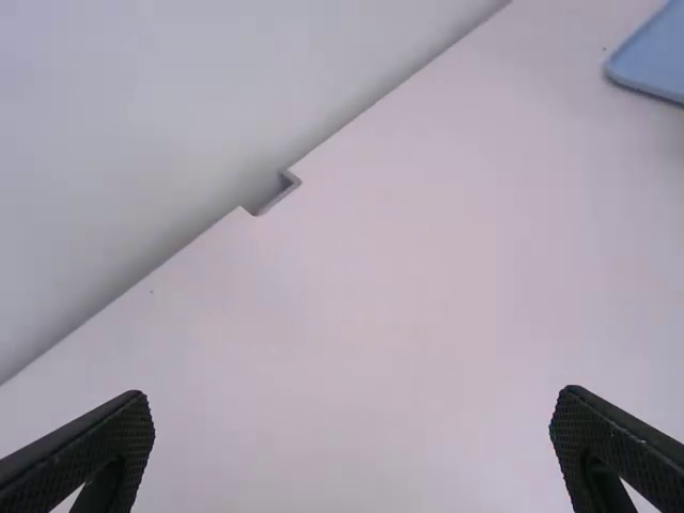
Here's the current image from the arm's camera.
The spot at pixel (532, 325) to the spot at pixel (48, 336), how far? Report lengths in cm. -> The direct distance between the spot at pixel (532, 325) and the spot at pixel (48, 336) works out to 44.7 cm.
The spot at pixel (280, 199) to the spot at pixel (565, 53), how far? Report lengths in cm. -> The direct distance between the spot at pixel (280, 199) and the spot at pixel (565, 53) works out to 39.1 cm.
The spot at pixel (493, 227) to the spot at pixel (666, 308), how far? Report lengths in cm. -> The direct distance between the spot at pixel (493, 227) and the spot at pixel (666, 308) works out to 14.5 cm.
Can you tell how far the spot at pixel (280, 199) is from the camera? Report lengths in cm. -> The spot at pixel (280, 199) lies at roughly 44.5 cm from the camera.
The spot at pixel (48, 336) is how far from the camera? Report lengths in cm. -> Relative to the camera, the spot at pixel (48, 336) sits at a depth of 40.6 cm.
